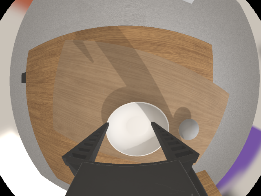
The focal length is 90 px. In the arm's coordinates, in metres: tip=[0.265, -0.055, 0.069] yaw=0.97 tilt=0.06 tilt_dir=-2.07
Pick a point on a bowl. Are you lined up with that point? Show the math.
Bowl: at (136, 128)
Going straight down, the gripper lands at: (131, 104)
Error right in the image: about 0.011 m
Error up in the image: about -0.082 m
Image right, in the arm's axes = (cos(yaw), sin(yaw)) = (cos(0.97), sin(0.97)) = (0.565, 0.825)
Image up, in the arm's axes = (-sin(yaw), cos(yaw)) = (-0.825, 0.565)
Move = error right * image right + error up * image up = 0.011 * (0.565, 0.825) + (-0.082) * (-0.825, 0.565) = (0.074, -0.037) m
Goal = tip + move = (0.265, -0.055) + (0.074, -0.037) = (0.339, -0.092) m
Distance to move = sqrt(0.074^2 + (-0.037)^2) = 0.083 m
Lined up (within 0.02 m)? 0.083 >= 0.02, so no
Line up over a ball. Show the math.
Ball: at (189, 129)
Going straight down, the gripper lands at: (131, 104)
Error right in the image: about 0.159 m
Error up in the image: about -0.066 m
Image right, in the arm's axes = (cos(yaw), sin(yaw)) = (cos(0.97), sin(0.97)) = (0.565, 0.825)
Image up, in the arm's axes = (-sin(yaw), cos(yaw)) = (-0.825, 0.565)
Move = error right * image right + error up * image up = 0.159 * (0.565, 0.825) + (-0.066) * (-0.825, 0.565) = (0.144, 0.094) m
Goal = tip + move = (0.265, -0.055) + (0.144, 0.094) = (0.409, 0.039) m
Distance to move = sqrt(0.144^2 + 0.094^2) = 0.172 m
Lined up to begin with (within 0.02 m)? 0.172 >= 0.02, so no
